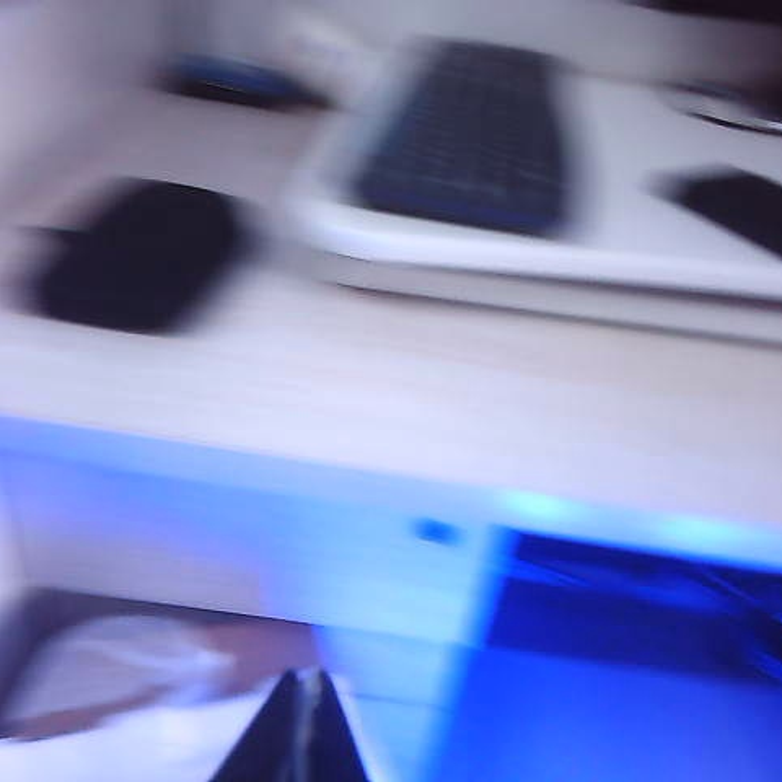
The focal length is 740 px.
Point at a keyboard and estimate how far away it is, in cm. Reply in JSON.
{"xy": [470, 155], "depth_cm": 47.7}
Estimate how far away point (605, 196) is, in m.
0.495
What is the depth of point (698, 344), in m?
0.461
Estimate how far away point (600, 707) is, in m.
0.939
